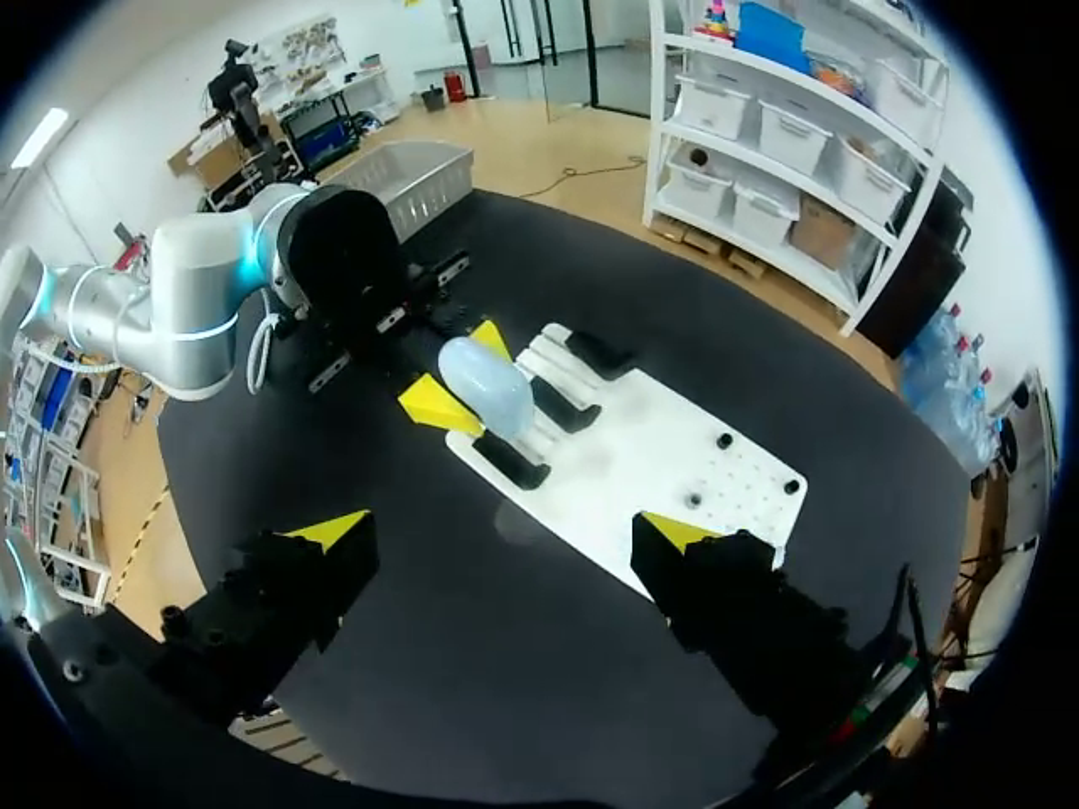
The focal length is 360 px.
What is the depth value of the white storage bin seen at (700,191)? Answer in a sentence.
The depth of the white storage bin seen at (700,191) is 120.6cm.
